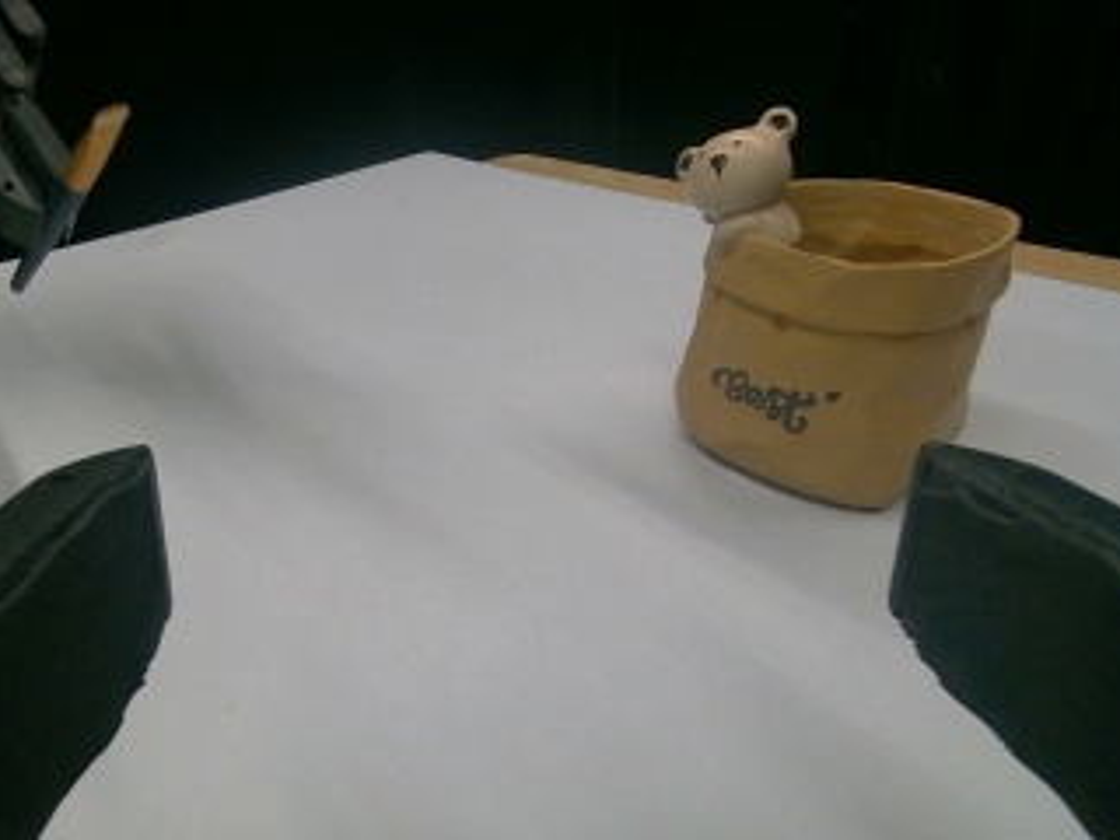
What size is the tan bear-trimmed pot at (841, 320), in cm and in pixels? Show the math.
Real size ≈ 10.0 cm
Edges: (802, 494), (880, 182)
Size in pixels = √((880 - 802)² + (494 - 182)²) = 322 px
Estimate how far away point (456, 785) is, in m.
0.163
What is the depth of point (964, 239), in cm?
21.9
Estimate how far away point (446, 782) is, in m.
0.165
